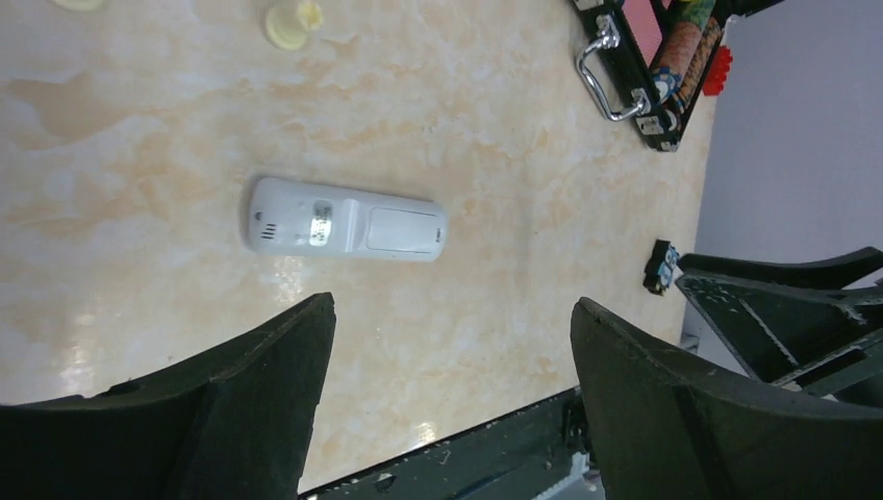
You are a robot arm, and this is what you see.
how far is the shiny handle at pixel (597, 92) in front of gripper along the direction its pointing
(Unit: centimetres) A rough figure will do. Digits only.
35
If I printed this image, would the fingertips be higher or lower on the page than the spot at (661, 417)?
higher
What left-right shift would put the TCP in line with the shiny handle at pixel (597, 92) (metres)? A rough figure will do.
right: 0.15
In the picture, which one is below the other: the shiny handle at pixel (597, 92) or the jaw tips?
the jaw tips
